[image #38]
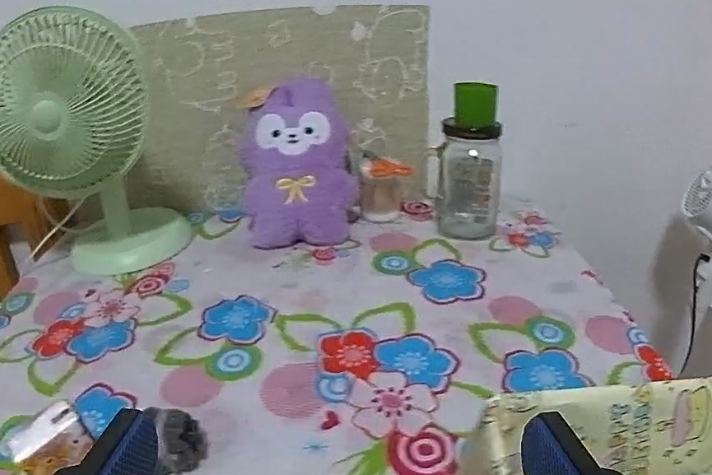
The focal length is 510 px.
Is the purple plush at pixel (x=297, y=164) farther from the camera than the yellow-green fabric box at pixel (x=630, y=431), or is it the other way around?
The purple plush.
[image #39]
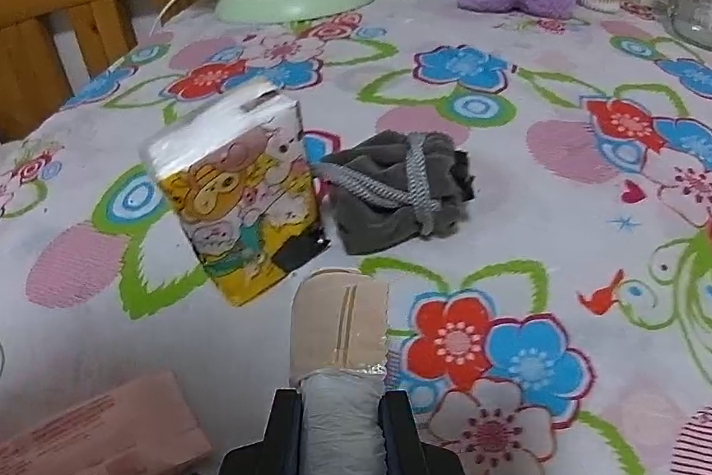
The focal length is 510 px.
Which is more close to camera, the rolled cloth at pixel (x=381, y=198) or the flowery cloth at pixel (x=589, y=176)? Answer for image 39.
The rolled cloth.
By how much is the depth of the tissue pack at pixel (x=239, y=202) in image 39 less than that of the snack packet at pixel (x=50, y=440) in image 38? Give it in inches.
3.4 inches.
